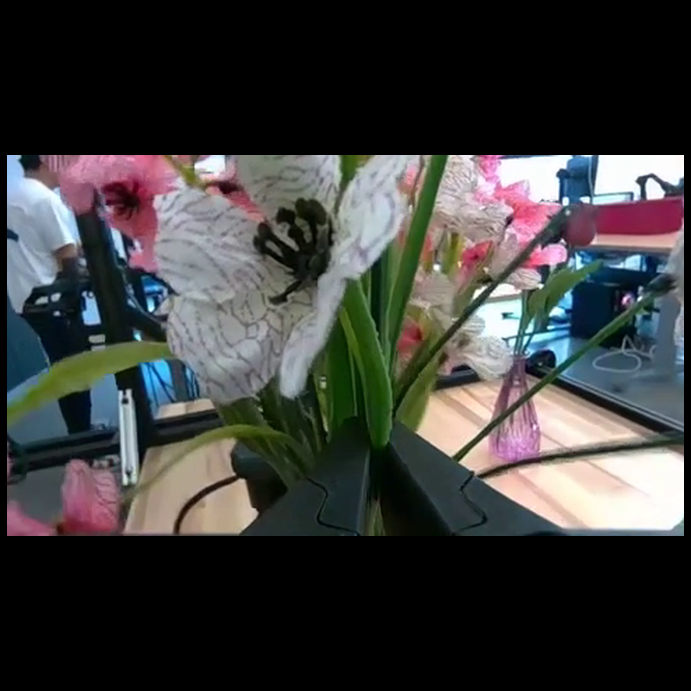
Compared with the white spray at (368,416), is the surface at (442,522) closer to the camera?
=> Yes
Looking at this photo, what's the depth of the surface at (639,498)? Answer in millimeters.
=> About 511 mm
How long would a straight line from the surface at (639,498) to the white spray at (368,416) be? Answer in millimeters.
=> About 551 mm
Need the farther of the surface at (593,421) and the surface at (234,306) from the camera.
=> The surface at (593,421)
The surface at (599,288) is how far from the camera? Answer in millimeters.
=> About 3477 mm
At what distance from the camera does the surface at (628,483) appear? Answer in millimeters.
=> About 538 mm
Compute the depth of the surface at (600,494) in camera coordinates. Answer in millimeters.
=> About 525 mm
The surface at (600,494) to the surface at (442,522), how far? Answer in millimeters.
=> About 564 mm
